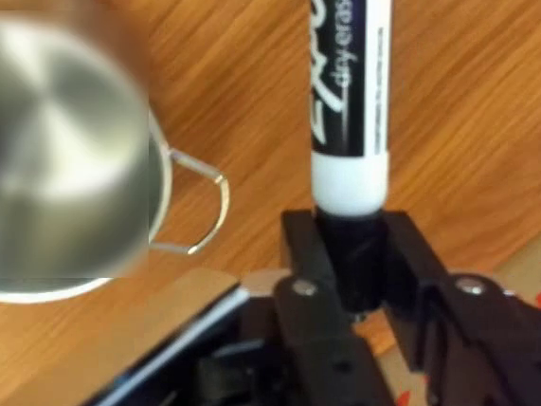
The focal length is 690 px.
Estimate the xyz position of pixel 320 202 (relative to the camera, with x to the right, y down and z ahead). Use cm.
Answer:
(1.2, 0.0, 16.2)

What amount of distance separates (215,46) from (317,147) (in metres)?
0.125

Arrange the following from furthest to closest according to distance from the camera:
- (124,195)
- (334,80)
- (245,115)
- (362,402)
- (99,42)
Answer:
(245,115)
(124,195)
(99,42)
(334,80)
(362,402)

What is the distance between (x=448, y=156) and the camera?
303mm

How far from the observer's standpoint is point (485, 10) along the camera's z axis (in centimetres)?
27.3

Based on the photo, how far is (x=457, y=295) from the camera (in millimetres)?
125

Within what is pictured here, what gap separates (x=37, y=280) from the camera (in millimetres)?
236

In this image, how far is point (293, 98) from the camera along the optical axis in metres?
0.282

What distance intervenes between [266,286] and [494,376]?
4.9 cm

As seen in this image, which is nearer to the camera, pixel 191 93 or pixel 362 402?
pixel 362 402

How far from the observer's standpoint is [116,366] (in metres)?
0.103

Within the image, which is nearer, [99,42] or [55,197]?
[99,42]

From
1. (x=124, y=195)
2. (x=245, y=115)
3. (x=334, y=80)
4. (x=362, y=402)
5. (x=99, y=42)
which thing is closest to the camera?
(x=362, y=402)

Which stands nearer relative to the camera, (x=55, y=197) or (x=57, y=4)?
(x=57, y=4)

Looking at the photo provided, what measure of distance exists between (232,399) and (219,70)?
177 millimetres

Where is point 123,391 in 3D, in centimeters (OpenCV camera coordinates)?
(-2.1, 2.7, 9.9)

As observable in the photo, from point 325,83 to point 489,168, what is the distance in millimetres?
180

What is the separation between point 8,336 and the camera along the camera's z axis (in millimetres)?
322

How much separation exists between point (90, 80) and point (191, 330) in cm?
17.3

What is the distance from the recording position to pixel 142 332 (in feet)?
0.369

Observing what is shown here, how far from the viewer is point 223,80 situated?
275 mm

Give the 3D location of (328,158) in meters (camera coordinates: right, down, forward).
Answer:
(0.013, -0.010, 0.156)

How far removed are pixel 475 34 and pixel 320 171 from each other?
0.492 feet
